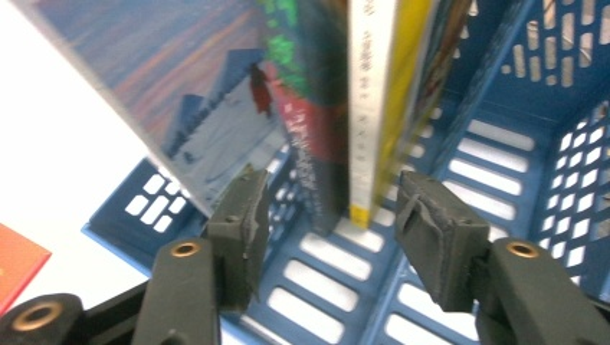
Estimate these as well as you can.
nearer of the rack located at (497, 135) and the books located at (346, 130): The books.
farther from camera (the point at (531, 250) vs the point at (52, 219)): The point at (52, 219).
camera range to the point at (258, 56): 20.7 cm.
